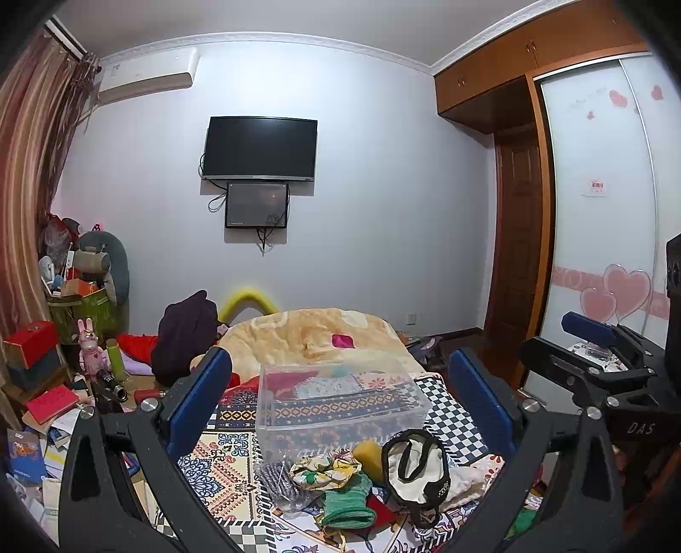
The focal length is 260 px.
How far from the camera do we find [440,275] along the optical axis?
7.008 feet

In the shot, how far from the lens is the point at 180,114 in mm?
1303

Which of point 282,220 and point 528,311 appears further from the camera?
point 528,311

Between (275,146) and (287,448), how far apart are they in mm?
1638

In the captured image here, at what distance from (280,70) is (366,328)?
1845mm

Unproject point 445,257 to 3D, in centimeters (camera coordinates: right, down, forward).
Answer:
(90.1, -15.3, 211.9)

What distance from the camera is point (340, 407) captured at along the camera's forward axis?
43.9 cm

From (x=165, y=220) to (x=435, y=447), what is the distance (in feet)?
5.96

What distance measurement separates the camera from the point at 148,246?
1.40 metres

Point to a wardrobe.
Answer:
(596,213)

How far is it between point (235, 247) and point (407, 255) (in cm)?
127.5

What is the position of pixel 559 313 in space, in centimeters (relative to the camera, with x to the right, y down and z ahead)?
(119.5, 20.9, 104.3)

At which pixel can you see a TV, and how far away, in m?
[259,149], 1.469 m

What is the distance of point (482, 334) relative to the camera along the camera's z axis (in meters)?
2.35

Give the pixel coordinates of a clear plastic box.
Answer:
(336,402)

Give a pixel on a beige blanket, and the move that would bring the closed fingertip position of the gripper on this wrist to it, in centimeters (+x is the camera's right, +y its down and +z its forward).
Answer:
(315,335), offset (-9.5, 19.5, 83.6)

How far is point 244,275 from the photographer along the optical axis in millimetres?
1652

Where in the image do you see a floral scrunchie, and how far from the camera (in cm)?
(326, 466), 26.5 cm

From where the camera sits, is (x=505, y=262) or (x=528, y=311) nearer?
(x=528, y=311)

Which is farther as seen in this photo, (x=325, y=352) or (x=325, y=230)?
(x=325, y=230)

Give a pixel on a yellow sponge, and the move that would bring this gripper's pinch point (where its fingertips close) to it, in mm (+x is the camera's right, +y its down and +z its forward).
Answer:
(368, 455), offset (35, 191, 139)

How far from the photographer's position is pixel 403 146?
183.3cm

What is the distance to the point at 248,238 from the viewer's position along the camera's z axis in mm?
1620
